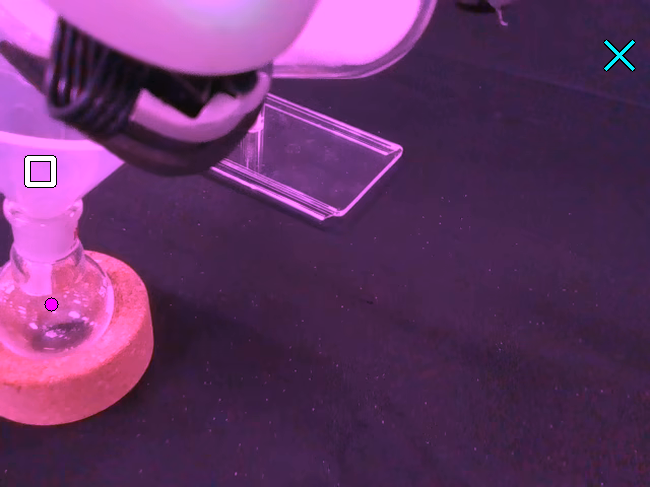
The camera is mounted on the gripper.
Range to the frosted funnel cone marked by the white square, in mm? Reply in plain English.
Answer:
From where the picture was taken, the frosted funnel cone marked by the white square is about 179 mm away.
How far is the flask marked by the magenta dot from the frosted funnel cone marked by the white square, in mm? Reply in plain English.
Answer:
The straight-line distance between the flask marked by the magenta dot and the frosted funnel cone marked by the white square is 82 mm.
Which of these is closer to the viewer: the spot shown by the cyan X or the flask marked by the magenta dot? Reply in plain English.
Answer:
Between the flask marked by the magenta dot and the spot shown by the cyan X, the nearer to the camera turns out to be the flask marked by the magenta dot.
